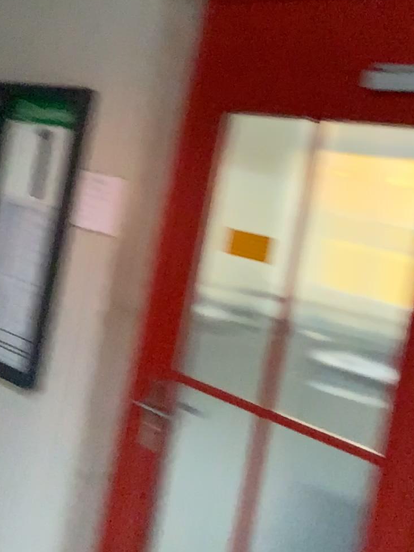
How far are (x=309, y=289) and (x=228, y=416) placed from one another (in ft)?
1.72

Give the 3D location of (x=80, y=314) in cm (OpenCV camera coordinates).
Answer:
(-45, 14, 319)

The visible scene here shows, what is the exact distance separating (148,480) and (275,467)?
525mm

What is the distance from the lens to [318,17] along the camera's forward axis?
269 cm

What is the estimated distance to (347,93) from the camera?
8.48ft

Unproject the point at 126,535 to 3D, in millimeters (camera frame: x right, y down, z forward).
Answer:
(-267, 850, 3042)

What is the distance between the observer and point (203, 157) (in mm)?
2945

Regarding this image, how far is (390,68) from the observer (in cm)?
251

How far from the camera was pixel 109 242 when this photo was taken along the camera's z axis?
10.2 feet

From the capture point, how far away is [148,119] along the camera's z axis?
3.04m

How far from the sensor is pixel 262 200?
3.16m

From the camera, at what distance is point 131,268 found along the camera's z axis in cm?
303

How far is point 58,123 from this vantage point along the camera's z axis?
11.0ft

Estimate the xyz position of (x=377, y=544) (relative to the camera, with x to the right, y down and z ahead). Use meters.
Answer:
(0.43, 0.67, 2.40)
